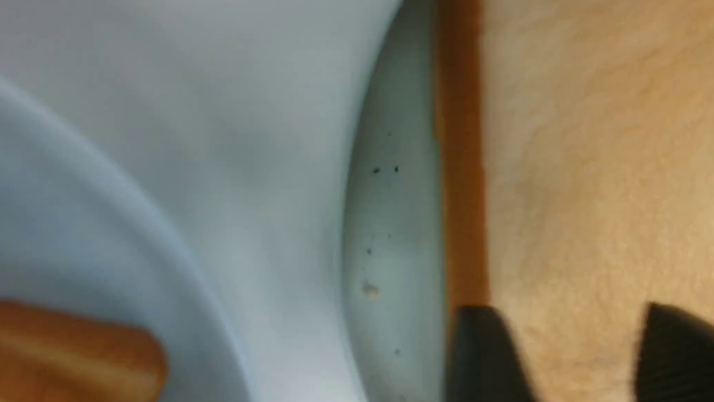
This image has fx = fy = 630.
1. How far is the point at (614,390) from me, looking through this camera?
15.5 centimetres
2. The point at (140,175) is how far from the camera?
11.9 centimetres
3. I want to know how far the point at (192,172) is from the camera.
12.3 centimetres
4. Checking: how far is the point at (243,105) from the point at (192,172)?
1.7 centimetres
